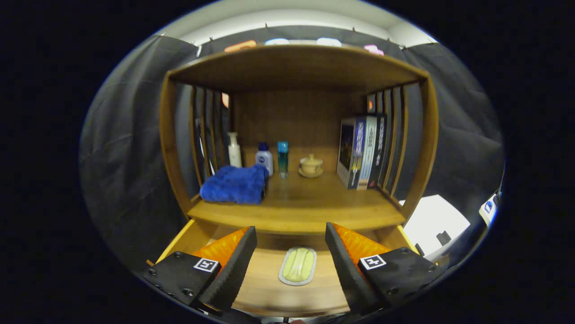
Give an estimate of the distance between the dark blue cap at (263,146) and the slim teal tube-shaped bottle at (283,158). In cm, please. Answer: around 9 cm
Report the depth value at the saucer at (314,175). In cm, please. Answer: around 53 cm
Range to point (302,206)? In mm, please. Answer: around 365 mm
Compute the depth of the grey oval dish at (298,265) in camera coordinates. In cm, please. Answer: around 27 cm
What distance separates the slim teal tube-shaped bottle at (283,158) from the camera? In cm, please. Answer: around 53 cm
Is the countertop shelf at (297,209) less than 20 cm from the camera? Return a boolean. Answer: false
